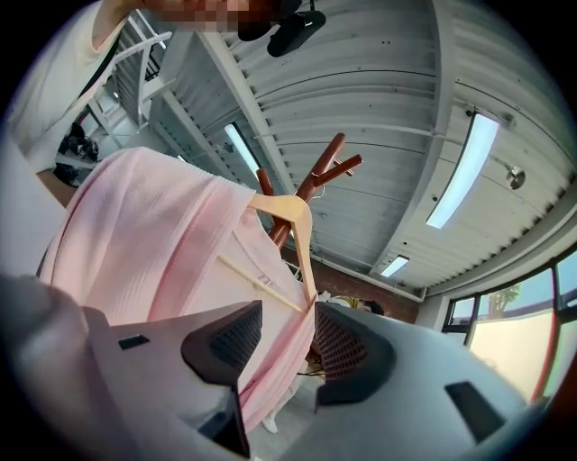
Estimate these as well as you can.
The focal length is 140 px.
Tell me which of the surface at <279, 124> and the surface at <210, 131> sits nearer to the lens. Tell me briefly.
The surface at <279, 124>, it seems.
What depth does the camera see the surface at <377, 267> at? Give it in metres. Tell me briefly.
Estimated at 3.84 m.
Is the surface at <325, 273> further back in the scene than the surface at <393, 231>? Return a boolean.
true
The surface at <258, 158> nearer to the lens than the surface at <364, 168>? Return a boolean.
false
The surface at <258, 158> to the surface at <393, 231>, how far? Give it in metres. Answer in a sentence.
That's roughly 3.00 m.
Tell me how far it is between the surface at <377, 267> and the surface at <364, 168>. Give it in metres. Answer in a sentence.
I'd say 3.56 m.
